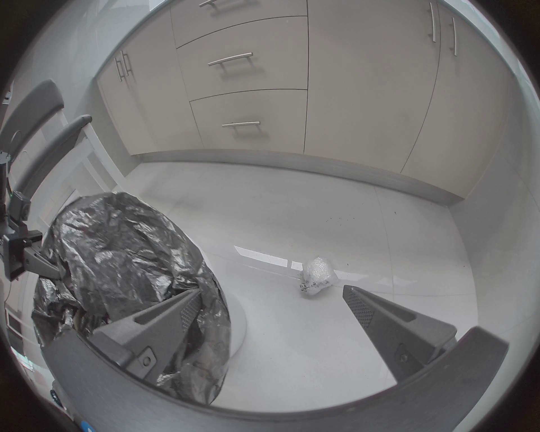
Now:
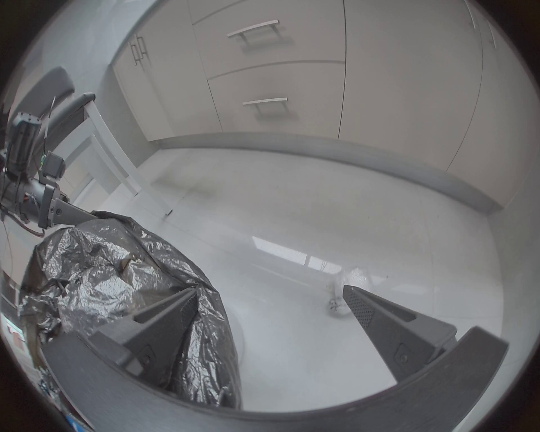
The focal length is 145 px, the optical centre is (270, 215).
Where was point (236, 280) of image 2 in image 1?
[224, 276]
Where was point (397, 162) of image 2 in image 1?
[357, 169]
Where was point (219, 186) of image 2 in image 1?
[203, 198]
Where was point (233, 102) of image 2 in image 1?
[213, 123]
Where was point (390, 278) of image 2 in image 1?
[351, 265]
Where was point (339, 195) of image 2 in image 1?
[306, 201]
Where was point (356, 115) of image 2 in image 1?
[318, 134]
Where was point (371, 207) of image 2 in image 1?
[334, 209]
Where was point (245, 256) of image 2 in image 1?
[230, 256]
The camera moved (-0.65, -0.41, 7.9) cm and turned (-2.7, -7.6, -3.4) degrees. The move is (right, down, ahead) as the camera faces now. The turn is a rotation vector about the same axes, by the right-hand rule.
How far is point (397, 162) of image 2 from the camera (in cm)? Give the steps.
Match in image 1: (357, 169)
Lens distortion: too large to triangulate
Depth by eye ≈ 37.4 cm
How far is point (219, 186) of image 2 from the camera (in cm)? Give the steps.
Match in image 1: (203, 198)
Lens distortion: small
Corrected for the turn = (203, 198) rotated by (2.7, 7.6, 3.4) degrees = (226, 189)
Disparity in x = 226 - 219 = 7 px, too small to triangulate
Depth by eye ≈ 49.8 cm
